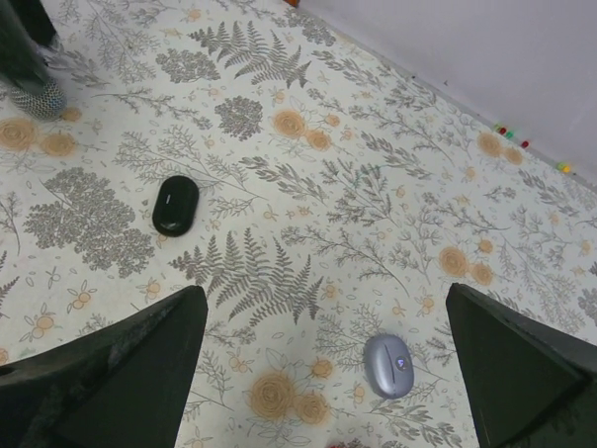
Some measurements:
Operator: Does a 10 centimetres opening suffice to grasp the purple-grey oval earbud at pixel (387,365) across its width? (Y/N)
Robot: Y.
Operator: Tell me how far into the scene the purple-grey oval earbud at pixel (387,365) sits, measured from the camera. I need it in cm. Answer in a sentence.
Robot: From the lens, the purple-grey oval earbud at pixel (387,365) is about 42.5 centimetres away.
